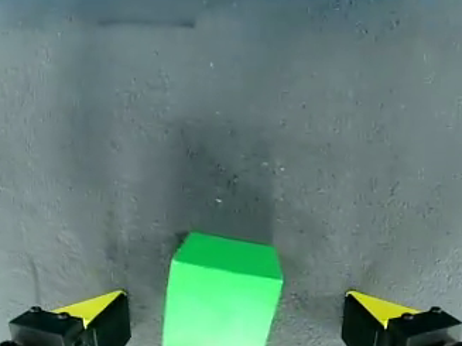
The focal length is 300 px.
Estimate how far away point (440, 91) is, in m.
0.09
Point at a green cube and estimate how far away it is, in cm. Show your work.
Position in the image: (223, 294)
Opposite edges: (167, 289), (276, 309)
Size in the image = √((276 - 167)² + (309 - 289)²) = 111 px
Actual size ≈ 2.7 cm
Distance = focal length · actual size / size in the image = 300 · 2.7 / 111 = 7.3 cm
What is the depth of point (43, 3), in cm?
8.3
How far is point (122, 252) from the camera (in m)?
0.10
